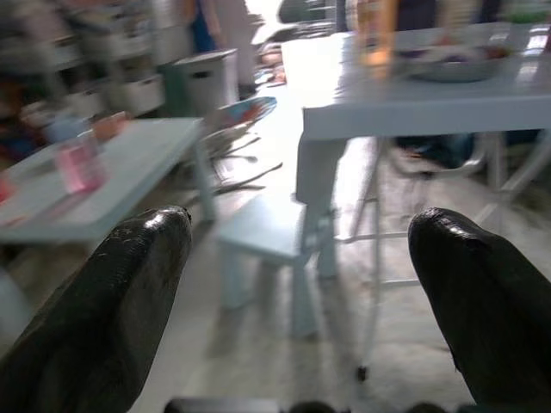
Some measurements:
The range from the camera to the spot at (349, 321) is 1038 millimetres.
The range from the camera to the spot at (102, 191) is 898 millimetres.
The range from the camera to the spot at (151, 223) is 87 millimetres.
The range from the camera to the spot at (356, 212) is 1004 millimetres.
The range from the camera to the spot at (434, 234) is 91 millimetres.
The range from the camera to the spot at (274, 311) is 1088 millimetres.
